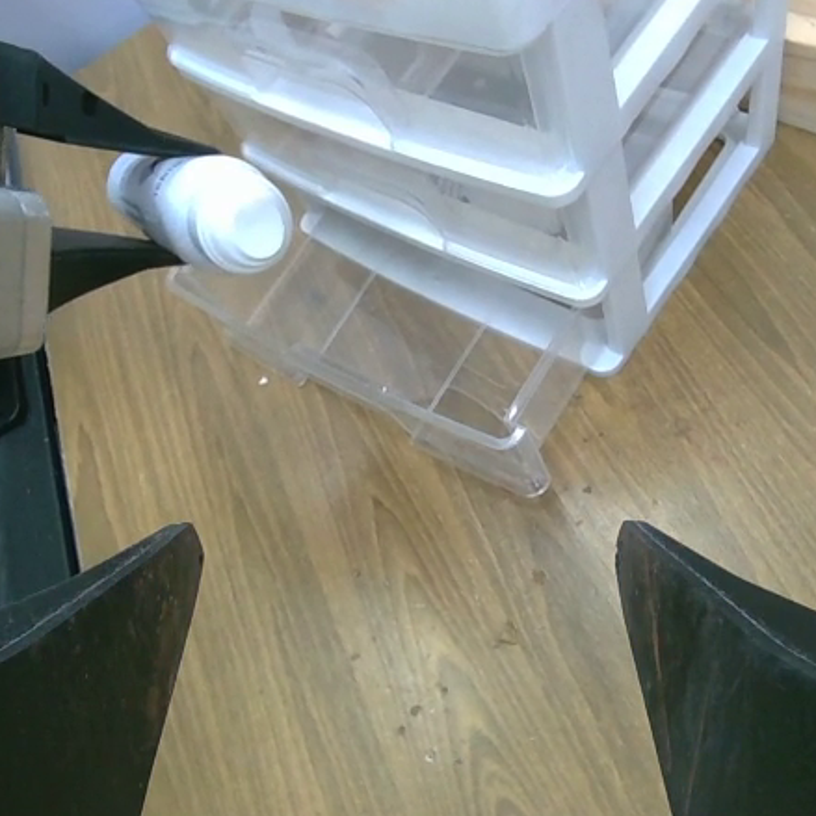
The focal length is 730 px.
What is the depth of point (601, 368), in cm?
36.4
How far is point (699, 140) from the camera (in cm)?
30.7
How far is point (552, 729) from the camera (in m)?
0.313
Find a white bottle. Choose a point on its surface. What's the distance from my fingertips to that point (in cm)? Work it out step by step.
Where the fingertips would meet: at (404, 541), depth ≈ 14.9 cm
White bottle: at (212, 209), depth ≈ 24.2 cm
Forward = object depth − fingertip depth = 24.2 − 14.9 = 9.3 cm
Right of the fingertips ≈ -6.8 cm
Down from the fingertips ≈ -9.8 cm
Straight-line distance = √(forward² + right² + down²) = √(9.3² + (-6.8)² + (-9.8)²) = 15.1 cm
